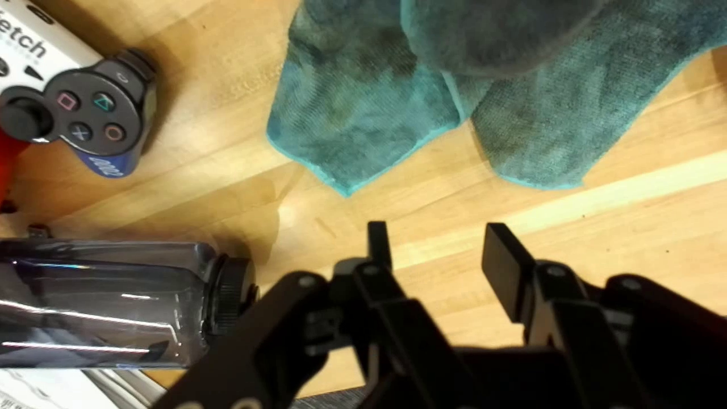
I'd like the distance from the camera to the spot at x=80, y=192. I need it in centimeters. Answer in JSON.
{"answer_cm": 30.5}
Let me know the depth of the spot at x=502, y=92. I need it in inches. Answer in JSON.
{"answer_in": 9.1}
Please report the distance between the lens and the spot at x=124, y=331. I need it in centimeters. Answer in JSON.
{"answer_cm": 27.8}
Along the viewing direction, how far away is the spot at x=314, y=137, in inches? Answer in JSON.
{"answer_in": 9.9}
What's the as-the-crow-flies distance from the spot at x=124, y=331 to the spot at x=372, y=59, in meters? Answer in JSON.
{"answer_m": 0.237}
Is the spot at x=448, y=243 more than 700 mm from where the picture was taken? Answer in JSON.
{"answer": false}
